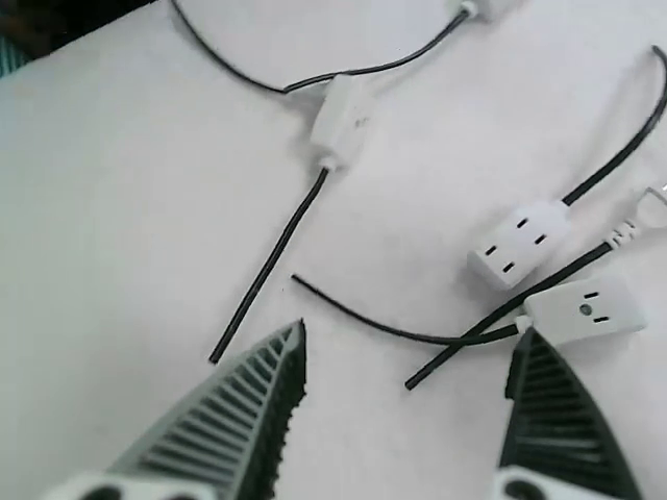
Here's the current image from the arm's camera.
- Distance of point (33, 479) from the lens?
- About 26.3 centimeters.
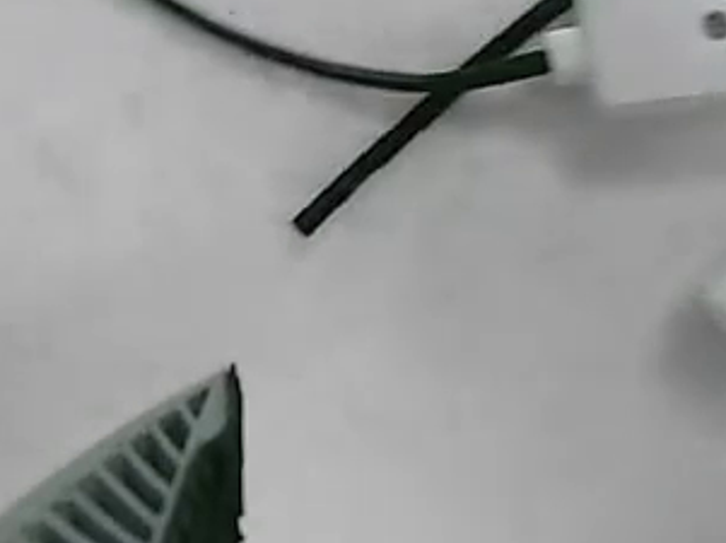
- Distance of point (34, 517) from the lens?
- About 10.2 centimeters.
